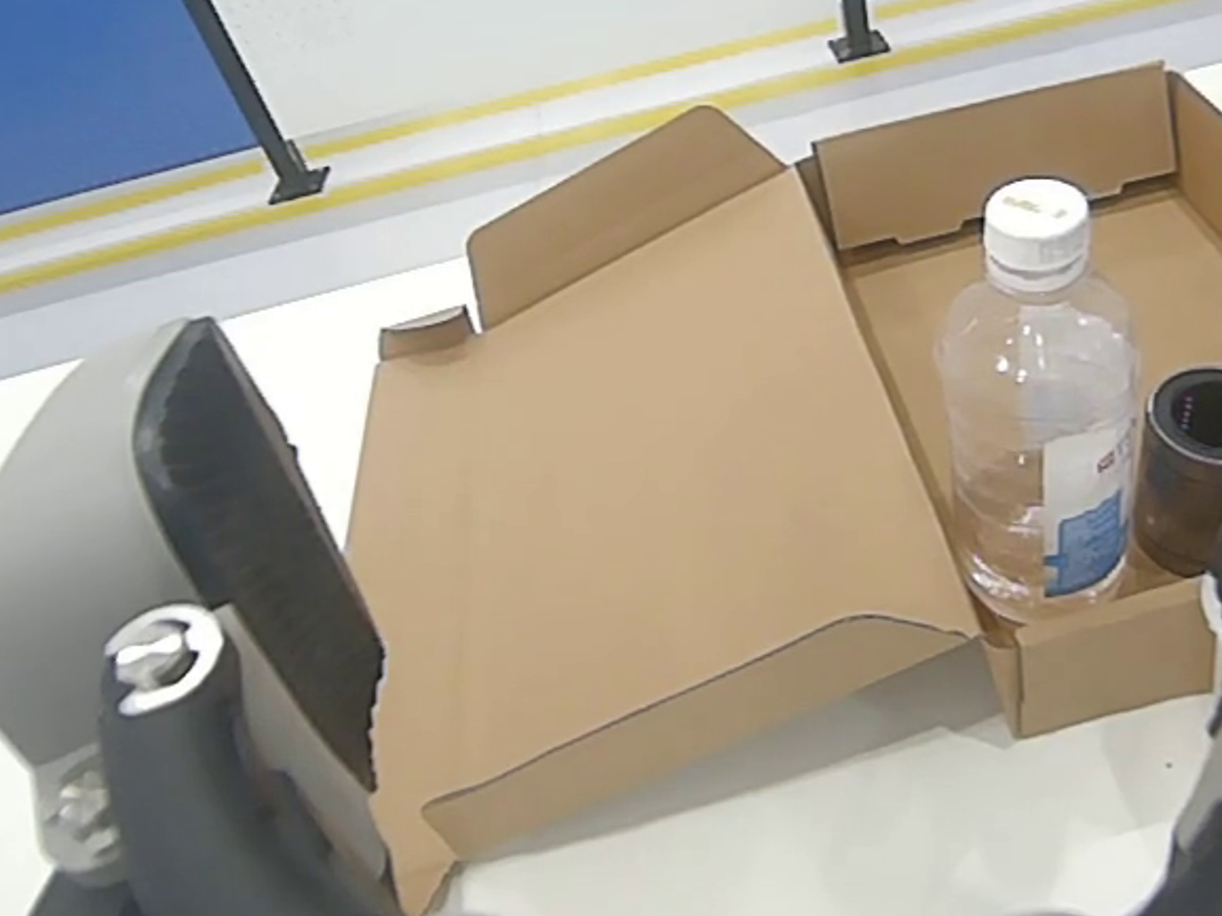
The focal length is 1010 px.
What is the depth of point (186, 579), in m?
0.089
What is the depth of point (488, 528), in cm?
46.5
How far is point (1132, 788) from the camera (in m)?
0.344
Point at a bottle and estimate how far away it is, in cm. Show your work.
Position in the image: (1035, 349)
Opposite edges: (949, 408), (1138, 387)
Span in the image = sqrt((1138 - 949)^2 + (408 - 387)^2) = 190 px
Actual span ≈ 6.0 cm
Distance = focal length * actual span / span in the image = 1010 * 6.0 / 190 = 31.9 cm
